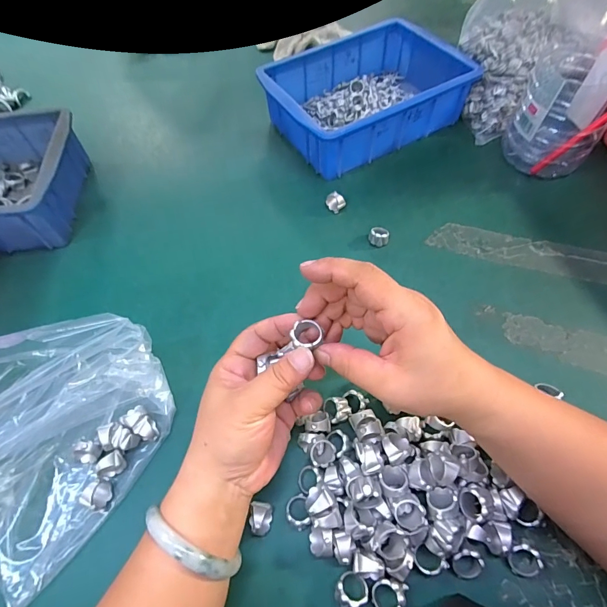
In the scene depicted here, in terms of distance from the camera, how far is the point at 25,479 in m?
0.30

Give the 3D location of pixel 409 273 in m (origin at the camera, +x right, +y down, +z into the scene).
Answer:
(0.113, -0.031, 0.398)

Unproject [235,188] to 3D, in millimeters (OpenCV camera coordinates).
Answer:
(-87, -146, 477)

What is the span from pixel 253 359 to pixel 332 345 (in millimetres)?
60

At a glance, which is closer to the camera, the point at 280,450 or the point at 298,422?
the point at 280,450

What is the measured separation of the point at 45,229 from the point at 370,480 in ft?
1.38

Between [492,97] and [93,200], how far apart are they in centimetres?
52.7

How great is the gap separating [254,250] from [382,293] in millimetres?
244

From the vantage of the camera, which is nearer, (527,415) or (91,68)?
(527,415)

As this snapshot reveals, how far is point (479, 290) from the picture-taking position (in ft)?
1.25

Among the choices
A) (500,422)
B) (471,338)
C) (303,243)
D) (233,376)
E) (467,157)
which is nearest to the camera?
(500,422)

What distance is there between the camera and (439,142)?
1.658ft

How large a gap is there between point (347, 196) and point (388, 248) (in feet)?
0.29

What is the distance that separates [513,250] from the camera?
405mm

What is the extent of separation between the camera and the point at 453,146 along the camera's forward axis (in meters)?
0.50

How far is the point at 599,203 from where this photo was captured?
445 millimetres

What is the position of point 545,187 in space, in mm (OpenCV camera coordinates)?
(297, -142, 459)

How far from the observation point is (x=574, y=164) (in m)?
0.45

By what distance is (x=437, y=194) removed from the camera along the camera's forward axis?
458mm

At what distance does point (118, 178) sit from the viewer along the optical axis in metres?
0.50

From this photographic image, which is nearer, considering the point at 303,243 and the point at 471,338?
the point at 471,338

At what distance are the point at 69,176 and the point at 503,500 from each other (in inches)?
22.06

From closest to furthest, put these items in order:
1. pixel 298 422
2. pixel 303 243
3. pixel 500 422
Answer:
pixel 500 422, pixel 298 422, pixel 303 243
